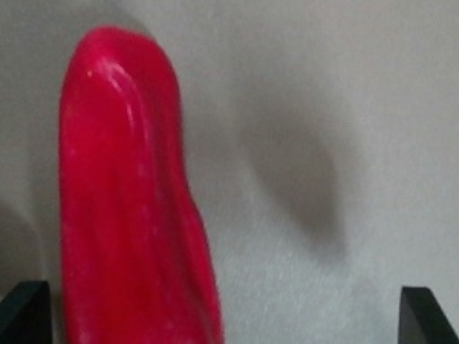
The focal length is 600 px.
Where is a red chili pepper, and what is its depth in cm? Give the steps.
Location: (138, 274)
Edges: (62, 251), (205, 237)
Size in the image = √((205 − 62)² + (251 − 237)²) = 144 px
Actual size ≈ 3.3 cm
Depth = focal length × actual size ÷ size in the image = 600 × 3.3 ÷ 144 = 13.8 cm
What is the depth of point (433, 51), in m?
0.17
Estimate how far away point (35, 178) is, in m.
0.15
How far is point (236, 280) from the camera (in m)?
0.16
